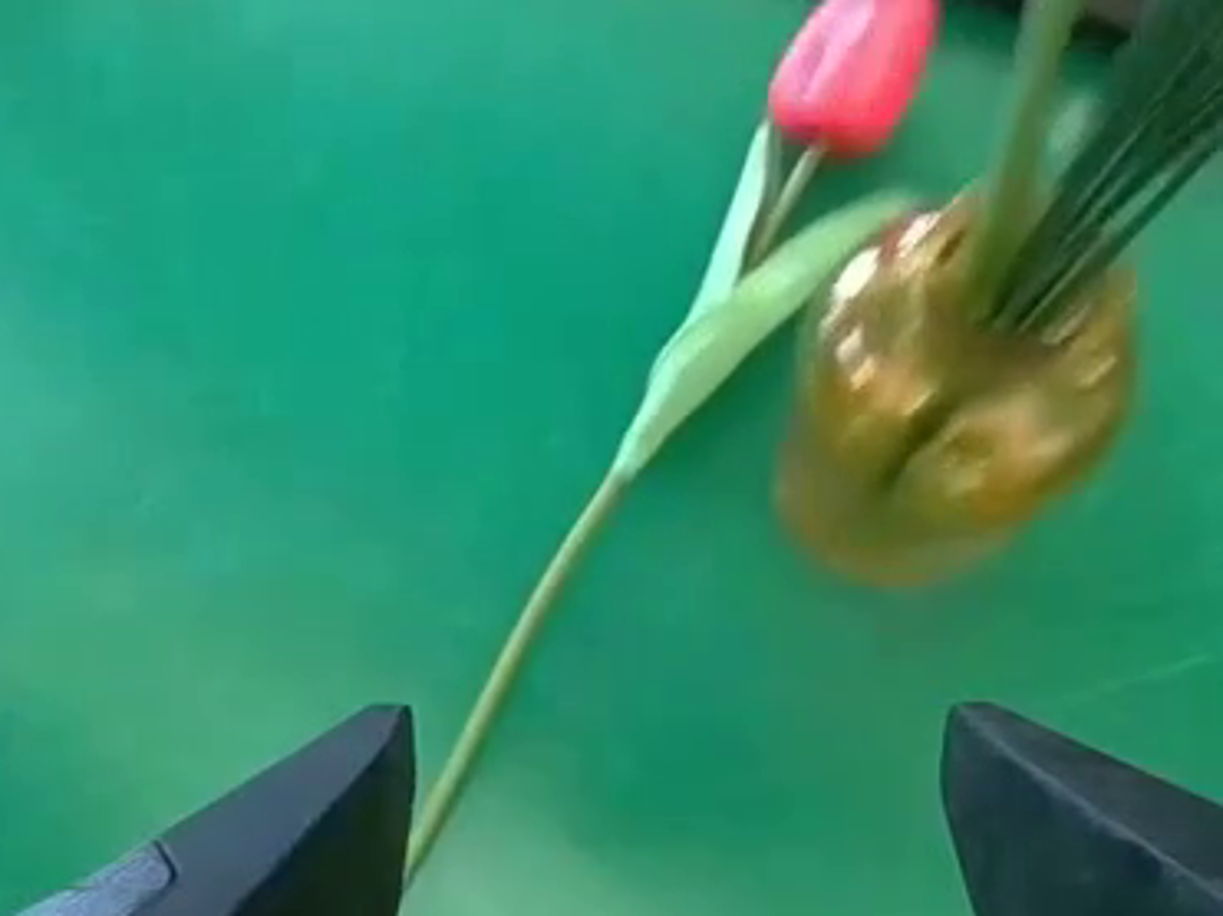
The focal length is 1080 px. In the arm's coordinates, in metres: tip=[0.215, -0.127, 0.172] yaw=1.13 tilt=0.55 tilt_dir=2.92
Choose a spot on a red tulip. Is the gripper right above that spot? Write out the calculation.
Red tulip: pixel (848, 64)
Going straight down, the gripper lands at: (738, 775)
Offset right in the picture ≈ 0.034 m
Offset up in the picture ≈ 0.180 m
Picture right, in the arm's axes = (cos(yaw), sin(yaw)) = (cos(1.13), sin(1.13)) = (0.427, 0.904)
Picture up, in the arm's axes = (-sin(yaw), cos(yaw)) = (-0.904, 0.427)
Move = offset right × picture right + offset up × picture up = 0.034 × (0.427, 0.904) + 0.180 × (-0.904, 0.427) = (-0.148, 0.108) m
New position = tip + move = (0.215, -0.127) + (-0.148, 0.108) = (0.067, -0.019) m
Distance to move = √((-0.148)² + 0.108²) = 0.183 m
Lined up (within 0.02 m)? 0.183 ≥ 0.02, so no
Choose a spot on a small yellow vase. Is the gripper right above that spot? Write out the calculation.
Small yellow vase: pixel (947, 390)
Going straight down, the gripper lands at: (738, 775)
Offset right in the picture ≈ 0.040 m
Offset up in the picture ≈ 0.065 m
Picture right, in the arm's axes = (cos(yaw), sin(yaw)) = (cos(1.13), sin(1.13)) = (0.427, 0.904)
Picture up, in the arm's axes = (-sin(yaw), cos(yaw)) = (-0.904, 0.427)
Move = offset right × picture right + offset up × picture up = 0.040 × (0.427, 0.904) + 0.065 × (-0.904, 0.427) = (-0.042, 0.064) m
New position = tip + move = (0.215, -0.127) + (-0.042, 0.064) = (0.173, -0.063) m
Distance to move = √((-0.042)² + 0.064²) = 0.077 m
Lined up (within 0.02 m)? 0.077 ≥ 0.02, so no
